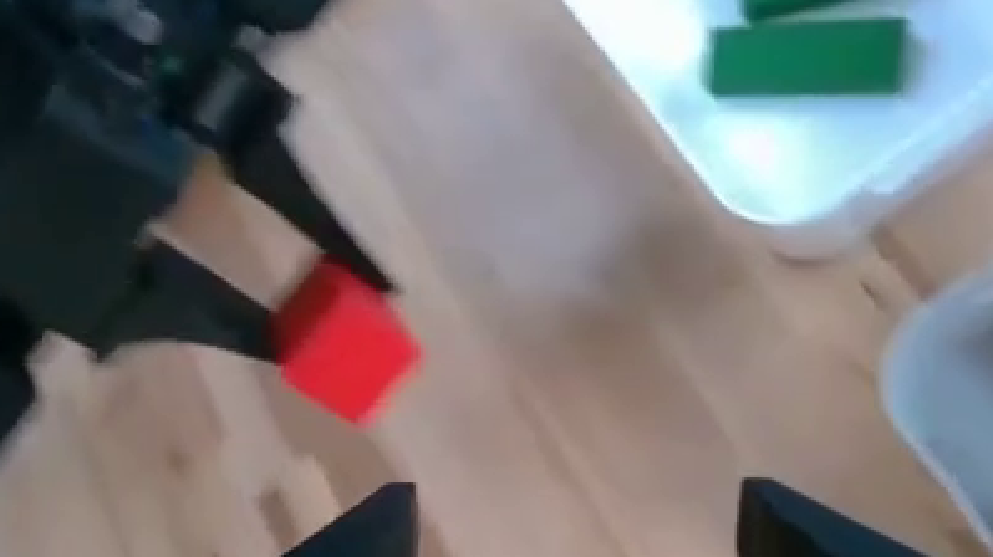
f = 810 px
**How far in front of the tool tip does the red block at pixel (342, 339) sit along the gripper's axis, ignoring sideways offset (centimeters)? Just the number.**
12.4

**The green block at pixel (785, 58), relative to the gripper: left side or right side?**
right

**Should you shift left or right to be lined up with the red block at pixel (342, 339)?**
left

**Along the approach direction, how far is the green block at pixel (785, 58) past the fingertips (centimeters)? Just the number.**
24.8

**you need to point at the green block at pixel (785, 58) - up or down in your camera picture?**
up

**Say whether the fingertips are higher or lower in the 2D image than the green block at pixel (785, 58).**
lower

